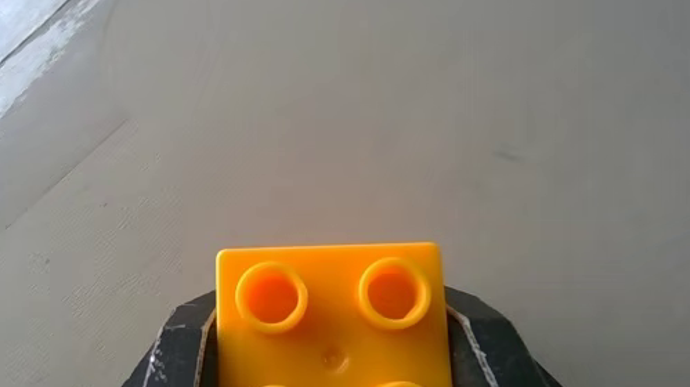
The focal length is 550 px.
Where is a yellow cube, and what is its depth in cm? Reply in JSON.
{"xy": [336, 380], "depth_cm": 7.8}
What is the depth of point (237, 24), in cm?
13.8
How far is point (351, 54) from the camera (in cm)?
13.1
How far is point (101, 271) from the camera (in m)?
0.123
